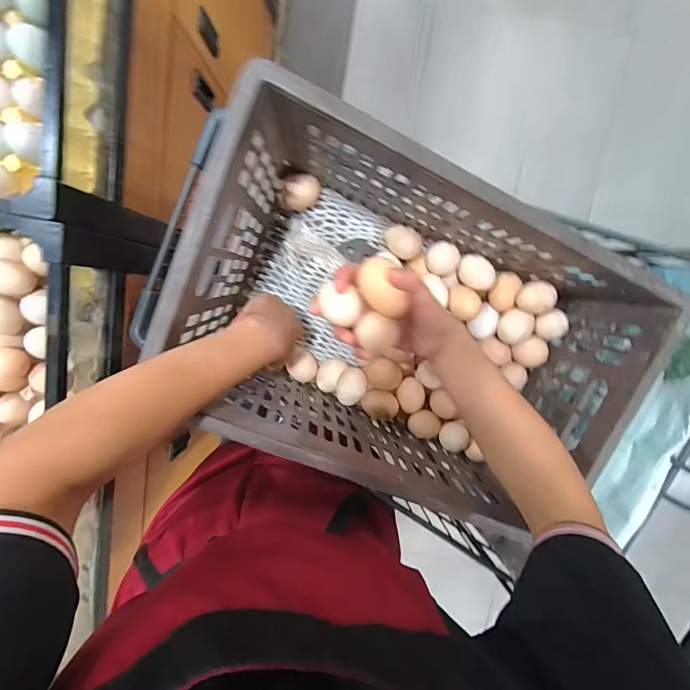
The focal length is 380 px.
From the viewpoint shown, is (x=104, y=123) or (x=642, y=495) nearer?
(x=642, y=495)

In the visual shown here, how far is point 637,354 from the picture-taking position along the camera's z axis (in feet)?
1.284

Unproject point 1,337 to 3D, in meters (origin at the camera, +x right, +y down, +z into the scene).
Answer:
(-0.422, -0.007, 0.483)

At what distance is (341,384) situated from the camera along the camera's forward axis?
520mm

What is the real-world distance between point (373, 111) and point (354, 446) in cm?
118.7

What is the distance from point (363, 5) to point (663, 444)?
1341mm

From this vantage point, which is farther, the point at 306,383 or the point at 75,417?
the point at 306,383

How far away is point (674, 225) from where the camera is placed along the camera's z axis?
4.174 ft

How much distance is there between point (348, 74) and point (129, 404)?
4.226 ft

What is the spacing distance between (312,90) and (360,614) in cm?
37.1

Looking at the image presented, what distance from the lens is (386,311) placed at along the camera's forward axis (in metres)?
0.351

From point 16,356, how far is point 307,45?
4.038 feet

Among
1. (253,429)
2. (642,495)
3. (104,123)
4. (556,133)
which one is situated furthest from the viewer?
(556,133)

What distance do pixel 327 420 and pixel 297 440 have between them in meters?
0.087

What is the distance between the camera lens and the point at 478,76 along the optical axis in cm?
118.8

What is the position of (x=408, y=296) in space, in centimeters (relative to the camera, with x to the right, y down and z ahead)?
(5.7, -4.2, 34.2)

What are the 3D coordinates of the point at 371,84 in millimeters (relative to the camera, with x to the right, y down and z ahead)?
(84, -804, 1210)

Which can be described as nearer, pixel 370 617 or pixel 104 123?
pixel 370 617

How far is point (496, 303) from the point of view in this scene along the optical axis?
525 millimetres

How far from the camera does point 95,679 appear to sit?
17.1cm

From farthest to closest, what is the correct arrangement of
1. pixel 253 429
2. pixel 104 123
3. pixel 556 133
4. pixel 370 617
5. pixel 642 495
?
pixel 556 133 → pixel 104 123 → pixel 642 495 → pixel 253 429 → pixel 370 617

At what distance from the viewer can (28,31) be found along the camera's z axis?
17.70 inches

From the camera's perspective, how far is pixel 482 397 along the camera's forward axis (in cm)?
36.1
